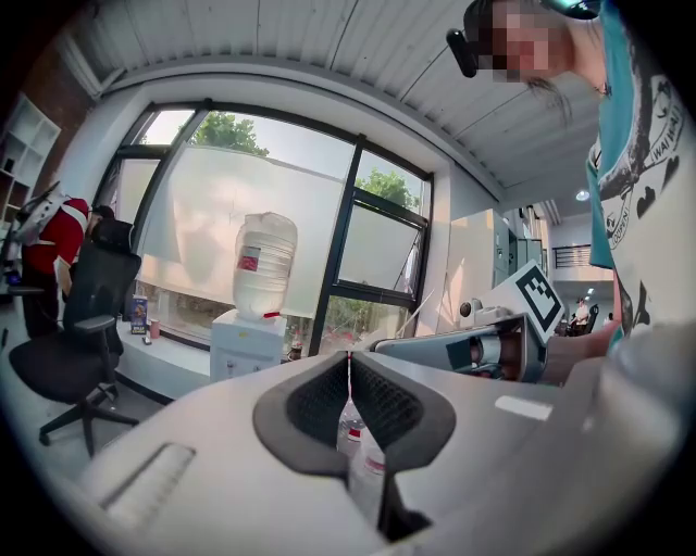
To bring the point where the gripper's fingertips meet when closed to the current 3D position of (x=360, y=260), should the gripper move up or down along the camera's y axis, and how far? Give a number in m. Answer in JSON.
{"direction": "up", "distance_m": 0.184}

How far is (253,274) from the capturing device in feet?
1.954

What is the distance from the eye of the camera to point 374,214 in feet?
4.743

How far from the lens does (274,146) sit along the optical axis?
113.3 cm

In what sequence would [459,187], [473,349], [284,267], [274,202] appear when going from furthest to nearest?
[459,187] → [274,202] → [284,267] → [473,349]

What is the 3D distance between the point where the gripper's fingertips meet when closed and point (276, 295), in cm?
64.2

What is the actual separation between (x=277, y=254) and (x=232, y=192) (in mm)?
923

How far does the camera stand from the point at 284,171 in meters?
1.167

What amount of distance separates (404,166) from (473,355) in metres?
1.971

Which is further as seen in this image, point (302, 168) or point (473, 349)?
point (302, 168)

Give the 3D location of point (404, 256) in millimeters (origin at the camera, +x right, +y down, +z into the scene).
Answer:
(533, -183, 1579)

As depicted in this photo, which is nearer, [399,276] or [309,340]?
[309,340]

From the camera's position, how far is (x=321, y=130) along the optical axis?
4.040 feet

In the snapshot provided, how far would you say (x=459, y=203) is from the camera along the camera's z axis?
4.626ft

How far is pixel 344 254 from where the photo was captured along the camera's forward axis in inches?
52.97

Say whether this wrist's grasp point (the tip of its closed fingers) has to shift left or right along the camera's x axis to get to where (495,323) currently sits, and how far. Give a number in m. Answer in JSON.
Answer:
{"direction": "right", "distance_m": 0.112}

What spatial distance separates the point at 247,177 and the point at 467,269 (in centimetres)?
188.1

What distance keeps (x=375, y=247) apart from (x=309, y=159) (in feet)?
3.244

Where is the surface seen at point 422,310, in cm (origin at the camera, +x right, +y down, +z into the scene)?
(68.7, 33.5, 147.1)

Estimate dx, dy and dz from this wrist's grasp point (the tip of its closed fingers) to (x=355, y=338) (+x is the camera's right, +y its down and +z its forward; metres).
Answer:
(0.038, 0.575, 1.450)

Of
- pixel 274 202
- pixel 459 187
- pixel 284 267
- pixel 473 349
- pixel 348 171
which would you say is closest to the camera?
pixel 473 349

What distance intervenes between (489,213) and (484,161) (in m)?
1.229

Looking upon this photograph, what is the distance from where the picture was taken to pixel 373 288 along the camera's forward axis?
135.8 centimetres

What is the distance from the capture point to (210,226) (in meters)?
0.986

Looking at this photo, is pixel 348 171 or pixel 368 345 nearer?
pixel 368 345

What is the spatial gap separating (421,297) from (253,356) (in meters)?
1.444

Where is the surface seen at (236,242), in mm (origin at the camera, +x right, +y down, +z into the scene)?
(-504, -144, 633)
